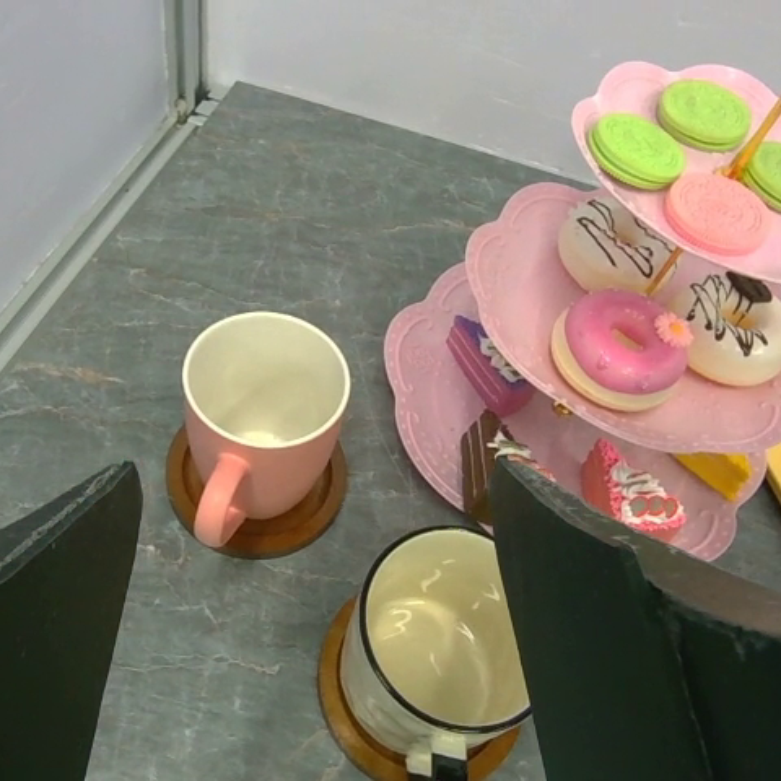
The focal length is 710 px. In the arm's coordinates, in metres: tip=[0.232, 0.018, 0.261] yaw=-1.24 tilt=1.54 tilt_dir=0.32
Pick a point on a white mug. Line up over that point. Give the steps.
White mug: pixel (435, 690)
Going straight down, the gripper lands at: (255, 739)
Error right in the image ≈ 0.092 m
Error up in the image ≈ 0.024 m
Image right, in the arm's axes = (cos(yaw), sin(yaw)) = (cos(-1.24), sin(-1.24)) = (0.325, -0.946)
Image up, in the arm's axes = (-sin(yaw), cos(yaw)) = (0.946, 0.325)
Move = error right × image right + error up × image up = 0.092 × (0.325, -0.946) + 0.024 × (0.946, 0.325) = (0.053, -0.079) m
Target = tip + move = (0.232, 0.018) + (0.053, -0.079) = (0.285, -0.061) m
Distance to move = √(0.053² + (-0.079)²) = 0.095 m
Lined up already (within 0.02 m)? 0.095 ≥ 0.02, so no
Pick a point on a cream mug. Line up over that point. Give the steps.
Cream mug: pixel (267, 373)
Going straight down, the gripper lands at: (255, 739)
Error right in the image ≈ -0.006 m
Error up in the image ≈ 0.176 m
Image right, in the arm's axes = (cos(yaw), sin(yaw)) = (cos(-1.24), sin(-1.24)) = (0.325, -0.946)
Image up, in the arm's axes = (-sin(yaw), cos(yaw)) = (0.946, 0.325)
Move = error right × image right + error up × image up = -0.006 × (0.325, -0.946) + 0.176 × (0.946, 0.325) = (0.165, 0.063) m
Target = tip + move = (0.232, 0.018) + (0.165, 0.063) = (0.397, 0.081) m
Distance to move = √(0.165² + 0.063²) = 0.177 m
Lined up already (within 0.02 m)? 0.177 ≥ 0.02, so no
